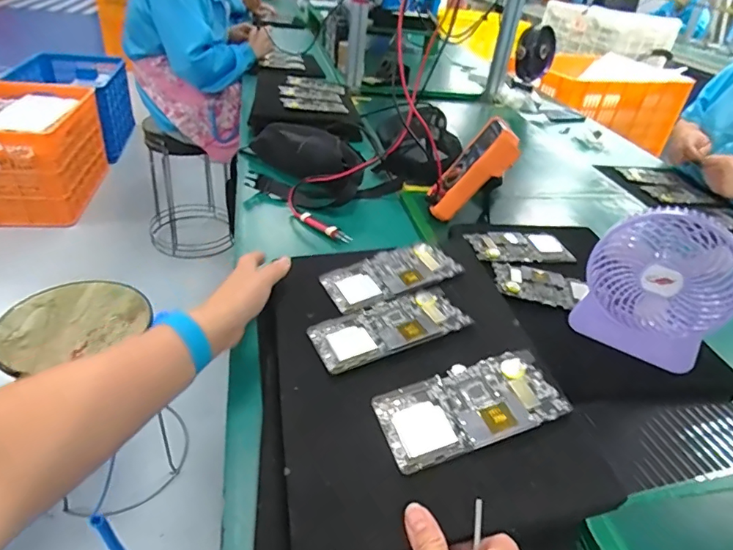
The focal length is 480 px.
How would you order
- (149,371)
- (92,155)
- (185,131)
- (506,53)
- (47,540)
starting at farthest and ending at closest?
(92,155) > (185,131) > (506,53) > (47,540) > (149,371)

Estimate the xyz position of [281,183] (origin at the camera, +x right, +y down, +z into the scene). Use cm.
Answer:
(-15.7, -16.9, 89.0)

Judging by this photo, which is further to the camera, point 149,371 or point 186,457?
point 186,457

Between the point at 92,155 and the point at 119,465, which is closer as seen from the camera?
the point at 119,465

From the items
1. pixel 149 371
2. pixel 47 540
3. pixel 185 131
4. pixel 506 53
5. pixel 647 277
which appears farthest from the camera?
pixel 185 131

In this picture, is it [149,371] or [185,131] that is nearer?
[149,371]

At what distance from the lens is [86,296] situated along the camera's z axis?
1035 millimetres

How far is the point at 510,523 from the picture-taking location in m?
0.350

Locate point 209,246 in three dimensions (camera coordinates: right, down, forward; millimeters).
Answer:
(-659, -121, 2014)

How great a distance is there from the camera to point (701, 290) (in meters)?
0.486

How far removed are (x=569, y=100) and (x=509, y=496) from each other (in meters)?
1.624

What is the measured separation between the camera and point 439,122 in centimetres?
95.8

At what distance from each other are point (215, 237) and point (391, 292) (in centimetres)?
176.3

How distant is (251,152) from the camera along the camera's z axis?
96.3cm

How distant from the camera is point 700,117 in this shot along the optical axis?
111.5 centimetres

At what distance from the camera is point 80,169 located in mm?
2145

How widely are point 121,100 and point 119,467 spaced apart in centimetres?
210.8

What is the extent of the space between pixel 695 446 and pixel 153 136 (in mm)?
1718

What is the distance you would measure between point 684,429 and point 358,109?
98.8 cm

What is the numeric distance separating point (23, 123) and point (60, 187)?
0.736 metres

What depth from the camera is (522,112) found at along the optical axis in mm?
1375

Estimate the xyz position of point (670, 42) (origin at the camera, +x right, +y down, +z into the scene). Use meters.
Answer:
(1.472, -1.128, 2.327)

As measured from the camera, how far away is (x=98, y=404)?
1.220 feet
